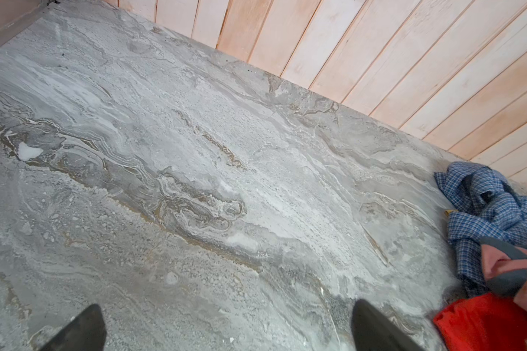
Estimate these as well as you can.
[request] Is the red garment near (485, 326) further left than the gripper is? Reply YES or NO.
[reply] NO.
[request] Do the fingers need to come up or go down in the wrist cam's view to aim at the red garment near (485, 326)?
[reply] down
[request] Find the distance between the red garment near (485, 326) and the camera. Answer in centimetres. Digits only.
[reply] 27.9
